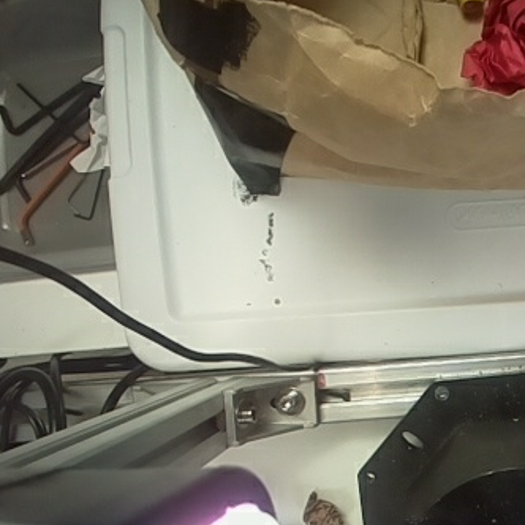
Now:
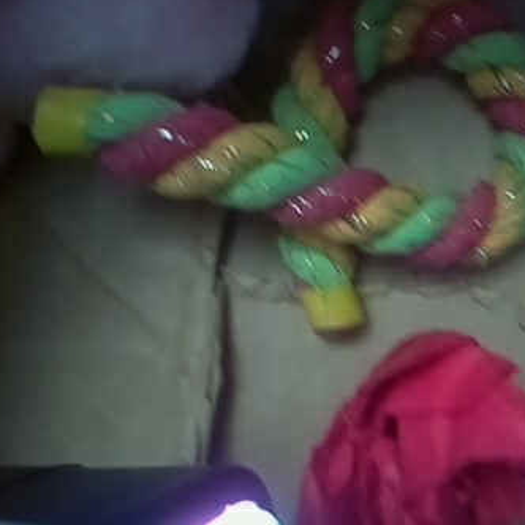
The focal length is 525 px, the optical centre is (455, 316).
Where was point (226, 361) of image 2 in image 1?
[420, 29]
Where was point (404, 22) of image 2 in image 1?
out of view
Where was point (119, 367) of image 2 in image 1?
[373, 31]
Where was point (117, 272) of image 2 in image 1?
out of view
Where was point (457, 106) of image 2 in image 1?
out of view
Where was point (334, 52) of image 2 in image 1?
out of view
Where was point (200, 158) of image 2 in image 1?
out of view
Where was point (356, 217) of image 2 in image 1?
out of view
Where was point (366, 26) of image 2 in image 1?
out of view
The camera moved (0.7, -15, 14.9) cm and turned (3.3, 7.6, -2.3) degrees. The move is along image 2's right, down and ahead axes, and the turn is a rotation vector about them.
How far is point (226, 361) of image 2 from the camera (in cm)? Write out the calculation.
In image 1: (420, 29)
Lens distortion: too large to triangulate
Estimated depth ≈ 12.8 cm
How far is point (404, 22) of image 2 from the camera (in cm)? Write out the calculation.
In image 1: out of view, so can't triangulate
Estimated depth ≈ 11.6 cm
